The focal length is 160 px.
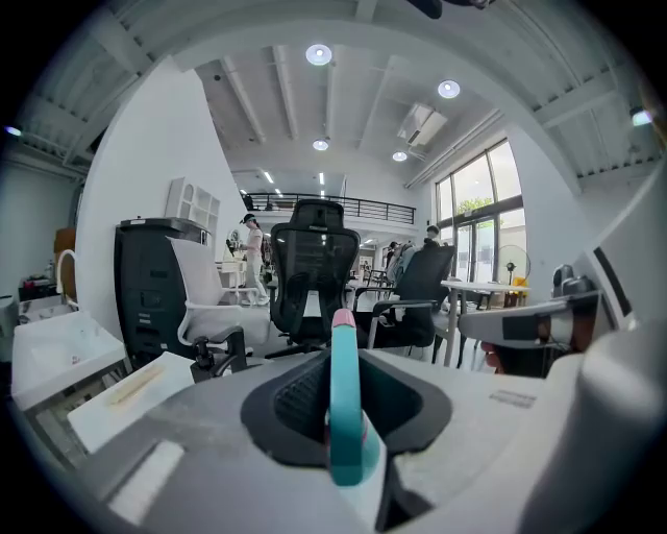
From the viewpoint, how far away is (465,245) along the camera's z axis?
3914mm

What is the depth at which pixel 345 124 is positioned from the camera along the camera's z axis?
4005mm

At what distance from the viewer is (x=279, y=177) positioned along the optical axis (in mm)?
5486

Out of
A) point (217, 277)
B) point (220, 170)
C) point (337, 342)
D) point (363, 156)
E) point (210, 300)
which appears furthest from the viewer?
point (363, 156)

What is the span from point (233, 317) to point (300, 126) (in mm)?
6441

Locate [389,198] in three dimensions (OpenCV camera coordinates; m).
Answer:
(2.019, -2.664, 5.465)

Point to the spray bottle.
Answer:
(346, 418)

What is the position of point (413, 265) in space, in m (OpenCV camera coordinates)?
(0.579, -0.029, 1.104)

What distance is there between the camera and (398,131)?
150.21 inches

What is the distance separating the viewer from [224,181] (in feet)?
8.792

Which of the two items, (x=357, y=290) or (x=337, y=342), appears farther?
(x=357, y=290)

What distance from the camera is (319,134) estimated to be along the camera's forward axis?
463.0 centimetres

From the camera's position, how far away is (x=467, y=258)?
383.2 centimetres

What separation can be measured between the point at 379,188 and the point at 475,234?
3.592 m

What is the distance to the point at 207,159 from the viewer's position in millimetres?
1990

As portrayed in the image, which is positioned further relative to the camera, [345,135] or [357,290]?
[345,135]

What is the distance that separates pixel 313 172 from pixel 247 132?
2985mm

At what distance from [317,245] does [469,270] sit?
16.082 ft
